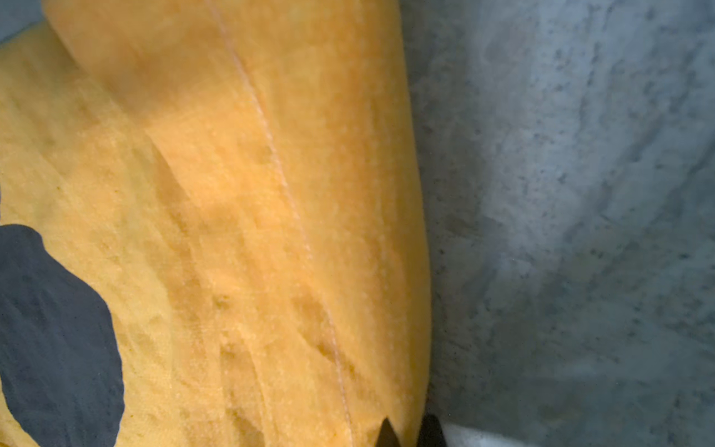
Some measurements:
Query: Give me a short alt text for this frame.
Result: Close-up of folded yellow-orange cloth at the tips of a gripper, against a mottled grey surface.
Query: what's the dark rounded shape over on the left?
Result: It's a dark grey, rounded patch or printed shape on the cloth.
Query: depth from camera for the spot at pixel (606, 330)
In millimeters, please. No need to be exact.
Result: 68 mm.
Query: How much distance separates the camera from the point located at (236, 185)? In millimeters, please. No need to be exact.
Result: 96 mm.
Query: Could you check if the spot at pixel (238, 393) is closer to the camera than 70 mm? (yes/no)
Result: No.
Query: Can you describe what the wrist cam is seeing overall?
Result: A piece of yellow-orange fabric with a stitched line and a dark patch fills the left side of the view, and it looks folded or curled over. To the right is a mottled grey surface, and dark gripper tips show at the bottom edge, right by the fabric's edge.
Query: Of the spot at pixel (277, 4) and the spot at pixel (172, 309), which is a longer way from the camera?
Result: The spot at pixel (172, 309).
